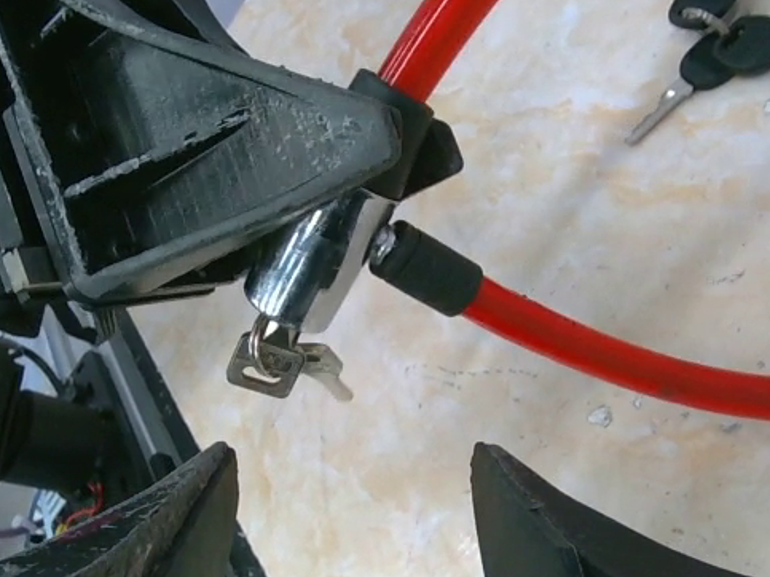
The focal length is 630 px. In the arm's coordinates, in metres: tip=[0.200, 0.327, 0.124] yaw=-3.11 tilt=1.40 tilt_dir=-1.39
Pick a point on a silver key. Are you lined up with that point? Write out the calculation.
Silver key: at (276, 362)
Going straight down, the gripper lands at: (555, 535)
Error right in the image ≈ -0.011 m
Error up in the image ≈ 0.020 m
Image right, in the arm's axes = (cos(yaw), sin(yaw)) = (cos(-3.11), sin(-3.11)) = (-1.000, -0.032)
Image up, in the arm's axes = (-sin(yaw), cos(yaw)) = (0.032, -1.000)
Move = error right × image right + error up × image up = -0.011 × (-1.000, -0.032) + 0.020 × (0.032, -1.000) = (0.012, -0.020) m
Goal = tip + move = (0.200, 0.327) + (0.012, -0.020) = (0.212, 0.307) m
Distance to move = √(0.012² + (-0.020)²) = 0.023 m
Lined up (within 0.02 m)? 0.023 ≥ 0.02, so no
